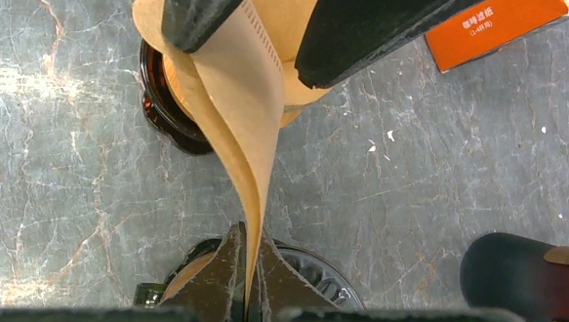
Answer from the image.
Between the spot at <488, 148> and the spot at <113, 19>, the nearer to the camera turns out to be the spot at <113, 19>.
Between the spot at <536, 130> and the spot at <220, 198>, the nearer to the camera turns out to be the spot at <220, 198>.
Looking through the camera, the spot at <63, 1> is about 323 millimeters away.
